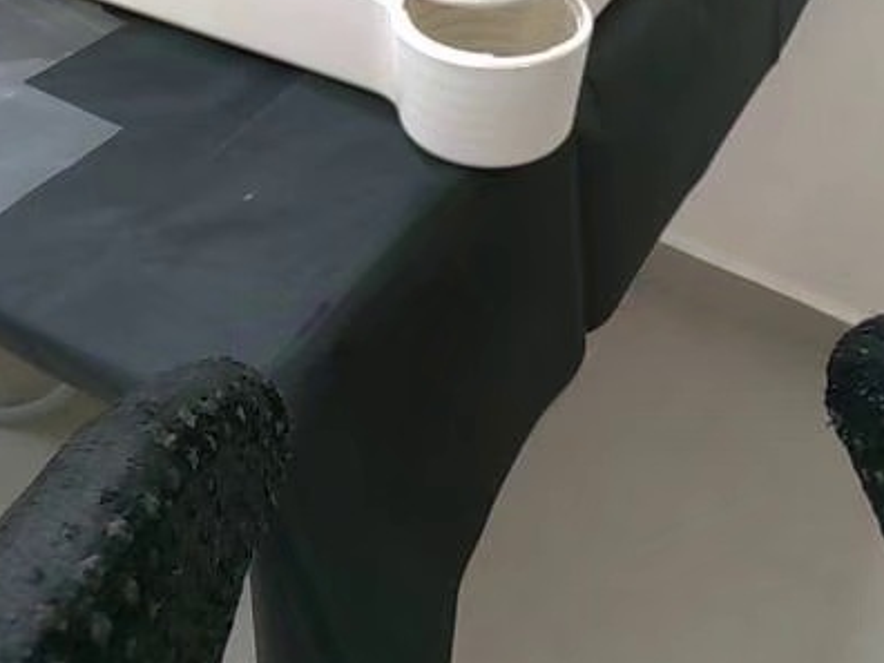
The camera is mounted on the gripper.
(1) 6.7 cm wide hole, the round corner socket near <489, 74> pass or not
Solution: Yes
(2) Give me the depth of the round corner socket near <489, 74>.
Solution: 24.3 cm
